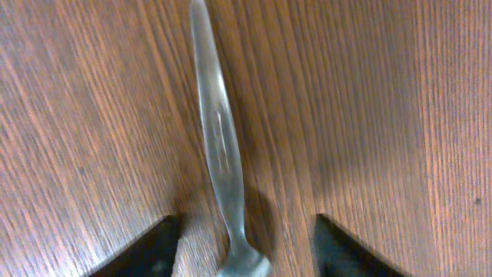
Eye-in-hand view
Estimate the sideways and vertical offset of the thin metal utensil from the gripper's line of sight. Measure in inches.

0.0 inches right, then 0.9 inches down.

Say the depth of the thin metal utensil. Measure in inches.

About 4.2 inches.

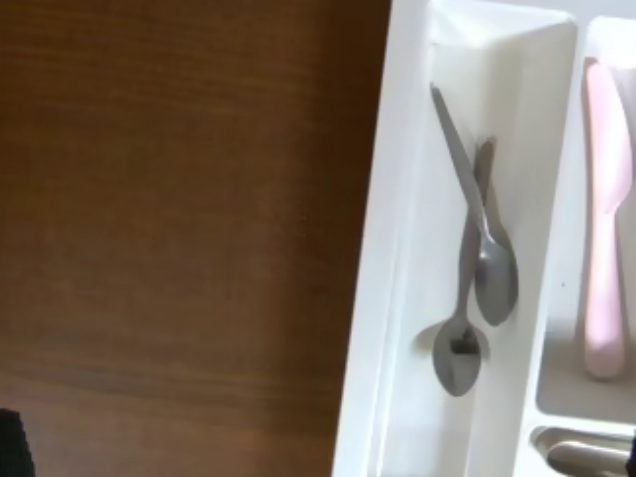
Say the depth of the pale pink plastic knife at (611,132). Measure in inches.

About 13.8 inches.

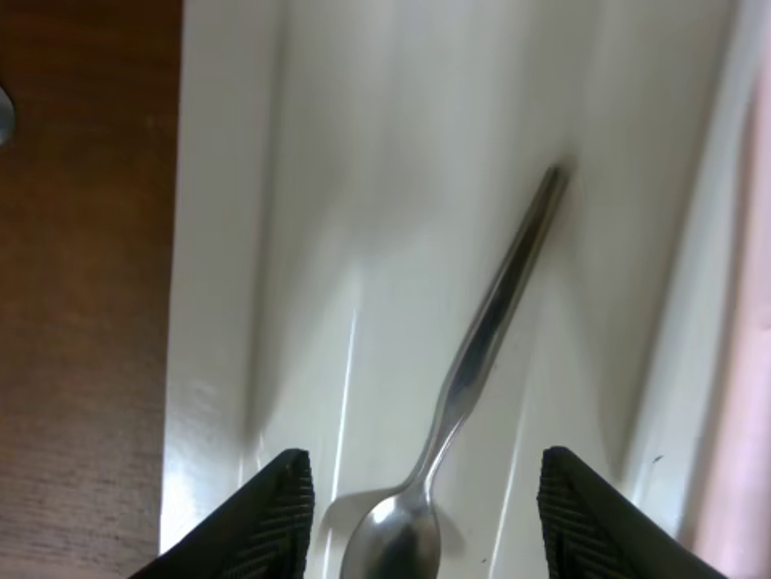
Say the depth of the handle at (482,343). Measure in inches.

About 5.5 inches.

